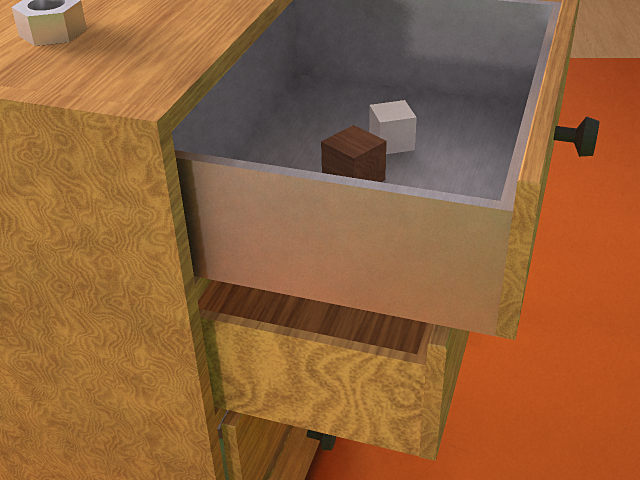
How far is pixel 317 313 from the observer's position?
0.703 m

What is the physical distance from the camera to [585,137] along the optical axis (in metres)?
0.554

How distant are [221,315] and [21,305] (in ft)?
0.480

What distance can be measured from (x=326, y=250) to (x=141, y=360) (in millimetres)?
174

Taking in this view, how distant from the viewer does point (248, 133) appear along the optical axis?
68.2 cm

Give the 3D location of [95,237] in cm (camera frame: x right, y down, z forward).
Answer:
(-14.2, -0.2, 52.2)

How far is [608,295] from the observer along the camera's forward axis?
3.687ft

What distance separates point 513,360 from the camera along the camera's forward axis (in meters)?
1.032

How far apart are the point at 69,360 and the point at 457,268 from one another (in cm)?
30.7

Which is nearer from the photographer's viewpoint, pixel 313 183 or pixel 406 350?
pixel 313 183

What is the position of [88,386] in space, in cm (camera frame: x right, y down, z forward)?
(-17.5, 11.1, 62.3)

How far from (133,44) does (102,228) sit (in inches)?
4.81

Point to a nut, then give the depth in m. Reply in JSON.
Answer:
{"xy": [49, 22], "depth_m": 0.528}

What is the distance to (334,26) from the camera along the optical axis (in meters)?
0.736

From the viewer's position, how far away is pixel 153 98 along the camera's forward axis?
0.474 meters

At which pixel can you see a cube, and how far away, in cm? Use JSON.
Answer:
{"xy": [354, 155], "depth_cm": 59.4}

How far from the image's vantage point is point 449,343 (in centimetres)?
52.5

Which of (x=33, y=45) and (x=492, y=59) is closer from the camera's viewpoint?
(x=33, y=45)

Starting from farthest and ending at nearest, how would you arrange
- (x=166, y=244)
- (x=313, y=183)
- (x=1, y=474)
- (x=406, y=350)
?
(x=1, y=474) > (x=406, y=350) > (x=166, y=244) > (x=313, y=183)
